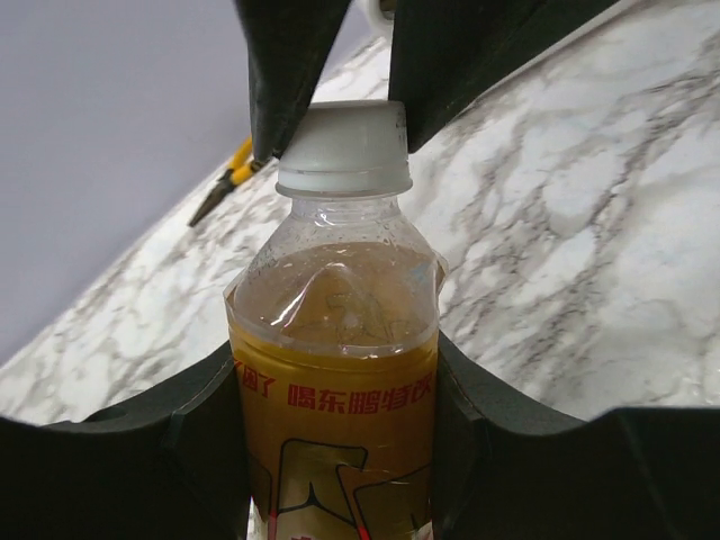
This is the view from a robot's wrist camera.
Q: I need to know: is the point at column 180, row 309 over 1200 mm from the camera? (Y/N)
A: N
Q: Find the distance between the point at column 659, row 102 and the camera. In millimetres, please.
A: roughly 334 mm
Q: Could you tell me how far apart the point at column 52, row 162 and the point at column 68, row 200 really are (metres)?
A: roughly 0.052 m
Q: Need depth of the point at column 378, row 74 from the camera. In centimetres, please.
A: roughly 53.1 cm
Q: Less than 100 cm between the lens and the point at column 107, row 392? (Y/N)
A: Y
